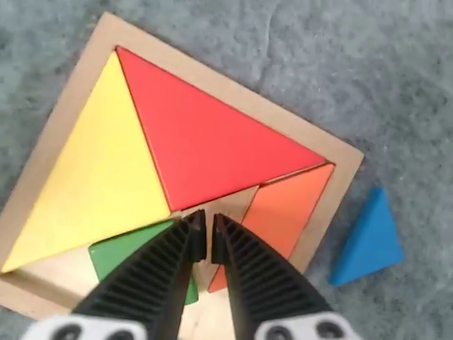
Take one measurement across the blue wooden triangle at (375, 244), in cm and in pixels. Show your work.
True size ≈ 2.5 cm
Edges: (350, 232), (402, 258)
Apparent size = √((402 − 350)² + (258 − 232)²) = 58 px
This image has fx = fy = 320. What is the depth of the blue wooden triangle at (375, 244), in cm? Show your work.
Distance from the camera = focal length × true size ÷ apparent size = 320 × 2.5 ÷ 58 = 13.8 cm
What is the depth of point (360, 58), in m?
0.146
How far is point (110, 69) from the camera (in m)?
0.124
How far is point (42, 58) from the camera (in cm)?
13.1
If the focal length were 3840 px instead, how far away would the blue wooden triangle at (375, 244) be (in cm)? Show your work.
Distance from the camera = focal length × true size ÷ apparent size = 3840 × 2.5 ÷ 58 = 165.5 cm
